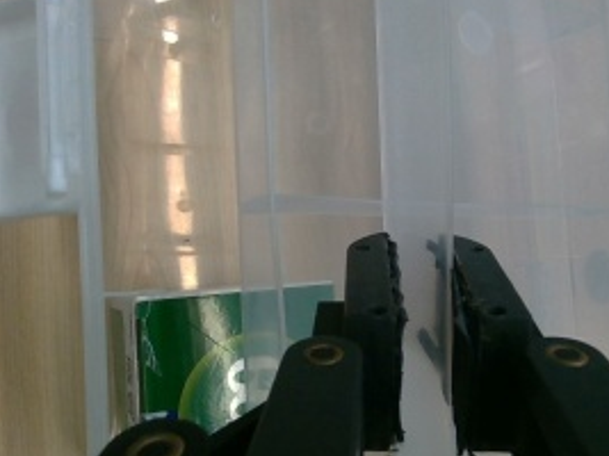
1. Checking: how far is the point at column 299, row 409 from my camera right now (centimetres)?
6.2 centimetres.
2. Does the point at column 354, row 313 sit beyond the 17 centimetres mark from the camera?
No.
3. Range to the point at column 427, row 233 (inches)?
4.2 inches.
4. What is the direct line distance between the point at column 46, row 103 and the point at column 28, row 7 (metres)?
0.043 metres.
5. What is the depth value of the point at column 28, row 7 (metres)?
0.167 metres.
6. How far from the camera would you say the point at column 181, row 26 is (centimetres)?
27.2 centimetres.
